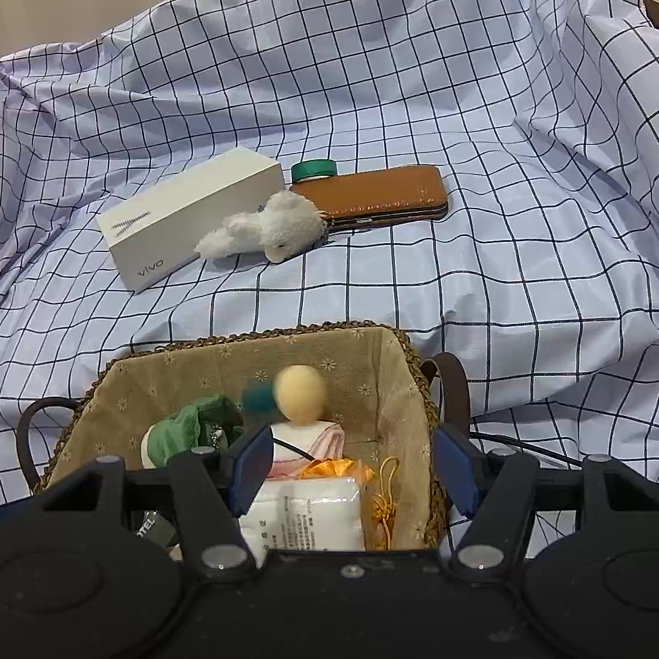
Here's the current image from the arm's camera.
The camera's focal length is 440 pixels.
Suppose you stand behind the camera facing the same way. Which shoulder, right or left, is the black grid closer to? right
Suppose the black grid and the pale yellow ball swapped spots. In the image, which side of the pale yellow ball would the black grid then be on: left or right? left
